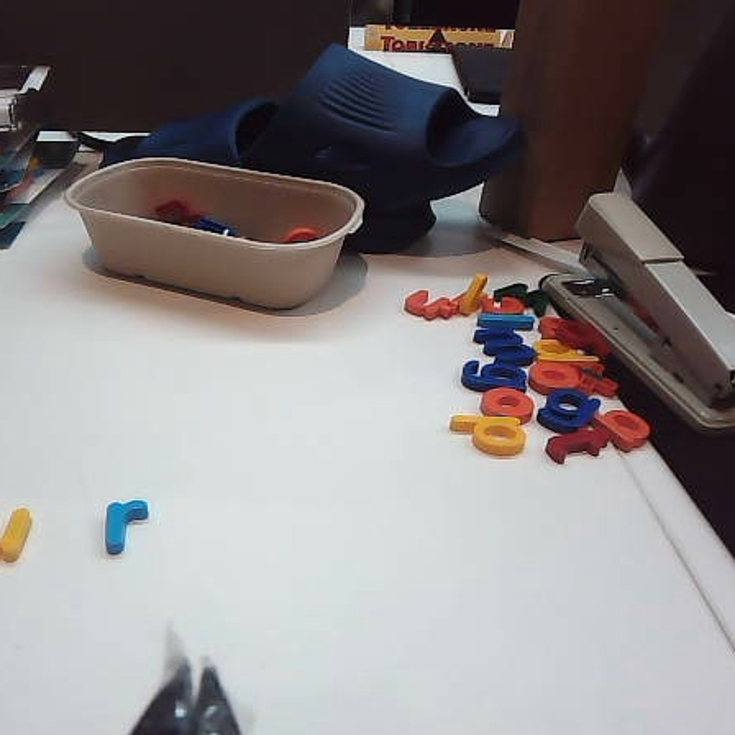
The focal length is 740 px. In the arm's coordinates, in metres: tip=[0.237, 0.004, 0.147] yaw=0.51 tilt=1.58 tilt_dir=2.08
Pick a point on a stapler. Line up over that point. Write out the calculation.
Stapler: at (663, 328)
Going straight down, the gripper lands: below the picture
Gap right in the picture ≈ 0.208 m
Gap up in the picture ≈ 0.284 m
Picture right, in the arm's axes = (cos(yaw), sin(yaw)) = (cos(0.51), sin(0.51)) = (0.873, 0.488)
Picture up, in the arm's axes = (-sin(yaw), cos(yaw)) = (-0.488, 0.873)
Move = gap right × picture right + gap up × picture up = 0.208 × (0.873, 0.488) + 0.284 × (-0.488, 0.873) = (0.043, 0.349) m
Goal = tip + move = (0.237, 0.004) + (0.043, 0.349) = (0.280, 0.353) m
Distance to move = √(0.043² + 0.349²) = 0.352 m
Lined up to begin with (within 0.02 m)? 0.352 ≥ 0.02, so no
